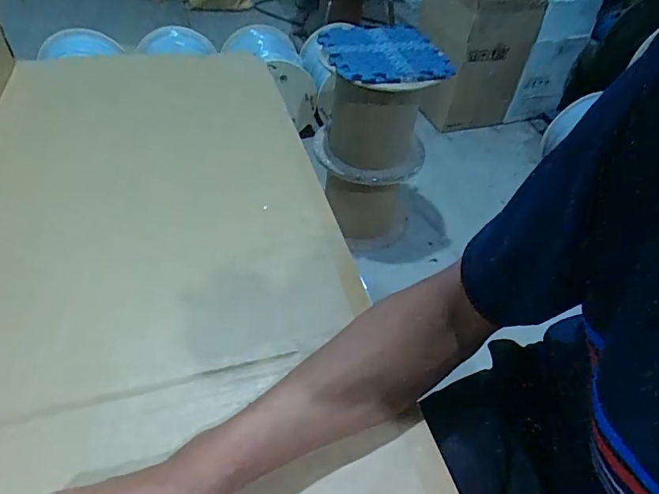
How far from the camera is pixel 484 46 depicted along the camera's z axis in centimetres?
193.4

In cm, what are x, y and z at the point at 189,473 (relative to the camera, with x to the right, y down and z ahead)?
(-8.9, 14.3, 29.0)

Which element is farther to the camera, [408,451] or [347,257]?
[347,257]

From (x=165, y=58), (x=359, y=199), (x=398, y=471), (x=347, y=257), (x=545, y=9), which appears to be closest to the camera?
(x=398, y=471)

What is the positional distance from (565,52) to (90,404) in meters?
2.388

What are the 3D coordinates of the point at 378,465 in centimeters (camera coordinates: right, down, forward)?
(3.8, 17.2, 36.1)

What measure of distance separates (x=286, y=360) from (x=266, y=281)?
0.096 metres

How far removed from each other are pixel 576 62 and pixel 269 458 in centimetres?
244.5

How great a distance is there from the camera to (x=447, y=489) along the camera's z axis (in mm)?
347

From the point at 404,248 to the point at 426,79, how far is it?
658 millimetres

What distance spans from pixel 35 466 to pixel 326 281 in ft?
0.961

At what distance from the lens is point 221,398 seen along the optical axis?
0.399 metres

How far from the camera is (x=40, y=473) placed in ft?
1.144

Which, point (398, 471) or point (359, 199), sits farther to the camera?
point (359, 199)

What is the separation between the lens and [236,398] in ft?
1.311

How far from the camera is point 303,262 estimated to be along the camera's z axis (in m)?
0.504

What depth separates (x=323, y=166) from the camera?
4.429 ft

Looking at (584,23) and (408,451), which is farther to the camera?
(584,23)

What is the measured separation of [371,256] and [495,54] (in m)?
1.140

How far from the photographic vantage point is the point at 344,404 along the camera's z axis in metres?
0.341

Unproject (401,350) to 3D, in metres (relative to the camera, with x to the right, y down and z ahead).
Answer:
(0.055, 0.080, 0.354)

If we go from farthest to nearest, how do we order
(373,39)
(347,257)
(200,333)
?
(373,39), (347,257), (200,333)

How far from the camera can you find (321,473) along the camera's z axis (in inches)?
14.06
